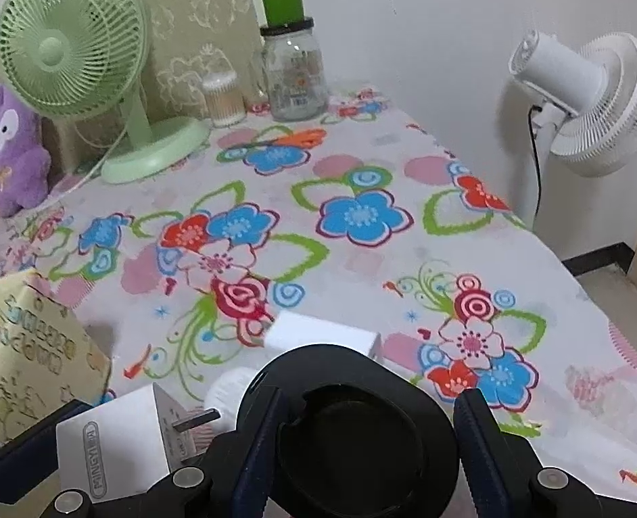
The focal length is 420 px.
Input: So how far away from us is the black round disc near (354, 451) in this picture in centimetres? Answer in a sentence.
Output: In camera coordinates, the black round disc near (354, 451) has a depth of 11 cm.
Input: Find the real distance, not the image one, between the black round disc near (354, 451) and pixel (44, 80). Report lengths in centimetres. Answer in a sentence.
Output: distance from the black round disc near (354, 451) to pixel (44, 80) is roughly 51 cm
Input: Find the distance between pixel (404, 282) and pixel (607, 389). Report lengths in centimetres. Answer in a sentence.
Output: Going straight from pixel (404, 282) to pixel (607, 389) covers 16 cm.
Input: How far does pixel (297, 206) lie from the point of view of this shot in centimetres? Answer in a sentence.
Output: Pixel (297, 206) sits 39 cm from the camera.
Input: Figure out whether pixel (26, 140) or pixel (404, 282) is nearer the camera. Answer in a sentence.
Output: Of pixel (404, 282) and pixel (26, 140), the shallower in depth is pixel (404, 282).
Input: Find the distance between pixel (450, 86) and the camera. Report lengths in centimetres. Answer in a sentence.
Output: In camera coordinates, pixel (450, 86) has a depth of 71 cm.
